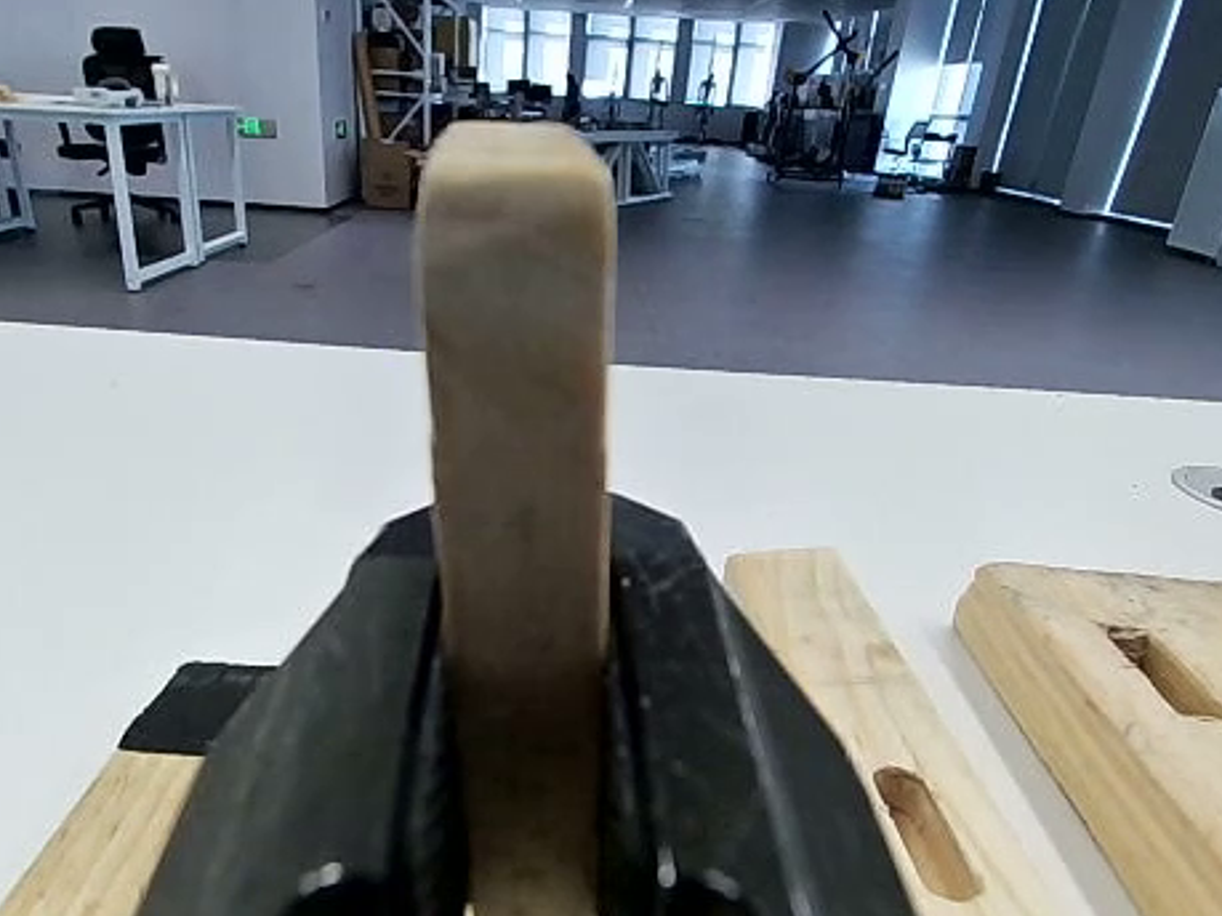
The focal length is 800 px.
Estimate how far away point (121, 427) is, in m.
0.330
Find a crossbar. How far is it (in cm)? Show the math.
Position in the image: (517, 464)
Edge pixels: (443, 597), (608, 597)
Size in pixels = 608 - 443 = 165 px
True size: about 1.3 cm
Depth = focal length * true size / size in pixels = 800 * 1.3 / 165 = 6.3 cm
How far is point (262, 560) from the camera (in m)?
0.250
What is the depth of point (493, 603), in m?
0.062
